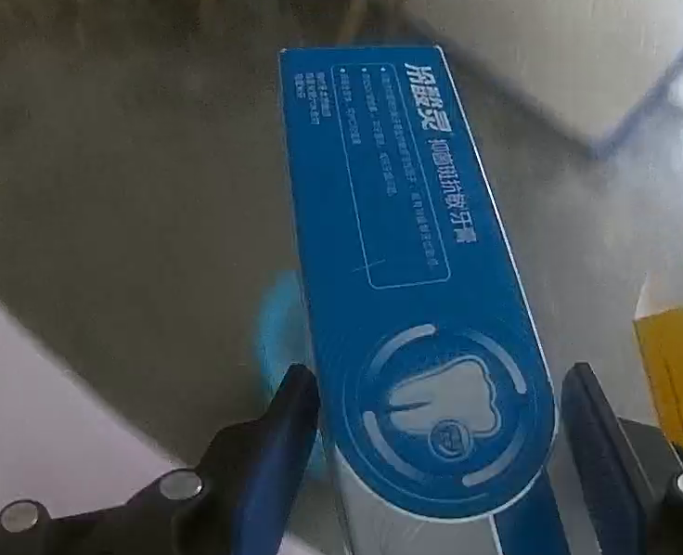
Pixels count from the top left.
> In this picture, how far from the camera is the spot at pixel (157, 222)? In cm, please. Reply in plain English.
The image puts the spot at pixel (157, 222) at a depth of 87.2 cm.
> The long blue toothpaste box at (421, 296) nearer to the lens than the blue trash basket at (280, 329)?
yep
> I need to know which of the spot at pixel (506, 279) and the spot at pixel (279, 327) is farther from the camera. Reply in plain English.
Of the spot at pixel (506, 279) and the spot at pixel (279, 327), the one farther from the camera is the spot at pixel (279, 327).
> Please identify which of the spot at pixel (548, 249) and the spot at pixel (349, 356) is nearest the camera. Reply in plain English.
Of the two, the spot at pixel (548, 249) and the spot at pixel (349, 356), the one nearest the camera is the spot at pixel (349, 356).
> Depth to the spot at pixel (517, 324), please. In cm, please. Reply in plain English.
Looking through the camera, the spot at pixel (517, 324) is about 11.5 cm away.
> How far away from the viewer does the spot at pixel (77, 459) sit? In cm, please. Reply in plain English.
As far as I can tell, the spot at pixel (77, 459) is 22.9 cm from the camera.
